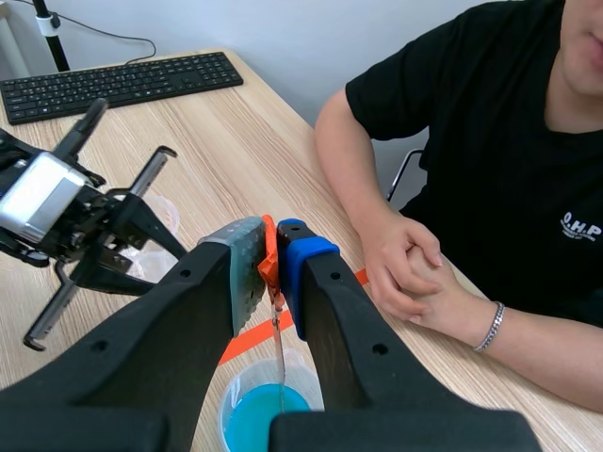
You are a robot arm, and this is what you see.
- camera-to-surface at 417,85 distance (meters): 0.56
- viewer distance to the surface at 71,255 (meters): 0.25
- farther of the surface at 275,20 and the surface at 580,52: surface at 275,20
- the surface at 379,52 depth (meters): 0.82
